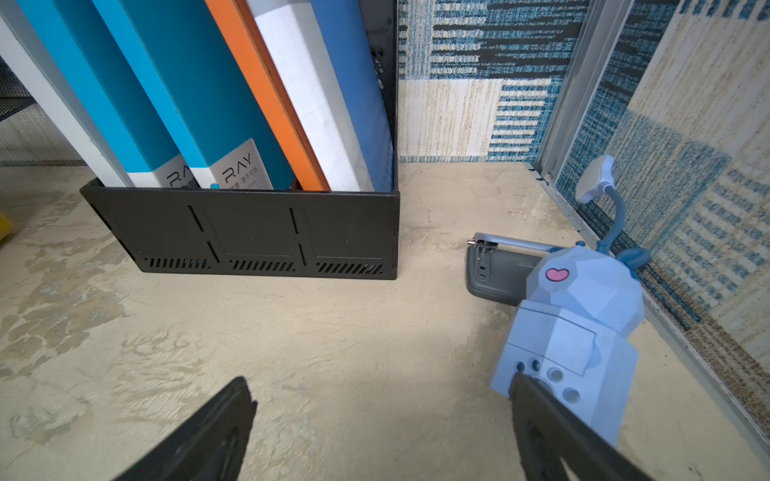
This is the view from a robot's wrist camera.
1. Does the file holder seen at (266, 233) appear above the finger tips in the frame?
yes
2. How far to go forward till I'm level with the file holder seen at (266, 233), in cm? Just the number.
14.4
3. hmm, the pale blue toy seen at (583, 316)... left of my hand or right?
right
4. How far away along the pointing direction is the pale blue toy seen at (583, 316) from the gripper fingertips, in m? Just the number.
0.051
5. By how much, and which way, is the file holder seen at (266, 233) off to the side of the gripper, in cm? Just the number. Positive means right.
-9.8
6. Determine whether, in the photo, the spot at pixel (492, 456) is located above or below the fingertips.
below
